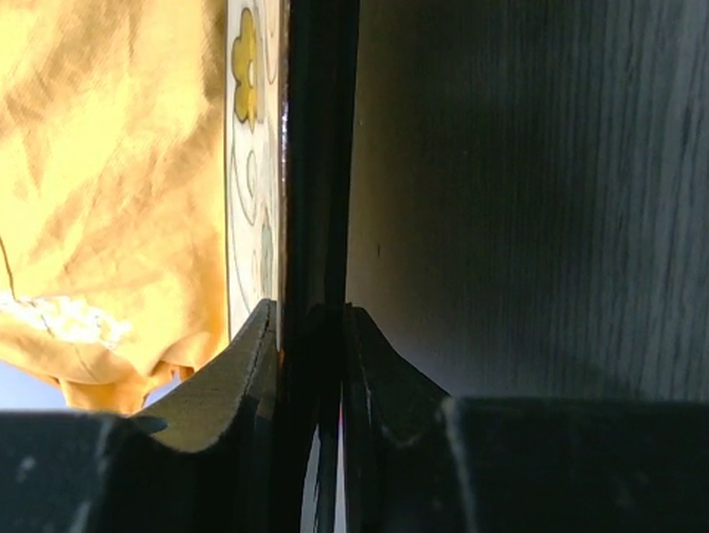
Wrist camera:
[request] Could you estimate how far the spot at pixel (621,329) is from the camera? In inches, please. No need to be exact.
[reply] 5 in
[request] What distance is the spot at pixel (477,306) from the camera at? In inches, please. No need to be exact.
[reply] 6 in
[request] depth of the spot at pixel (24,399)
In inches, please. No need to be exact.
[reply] 25 in
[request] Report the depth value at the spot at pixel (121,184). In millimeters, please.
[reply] 394 mm
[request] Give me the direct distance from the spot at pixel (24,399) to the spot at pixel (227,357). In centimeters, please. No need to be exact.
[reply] 65 cm
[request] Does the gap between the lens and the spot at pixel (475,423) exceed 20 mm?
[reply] Yes
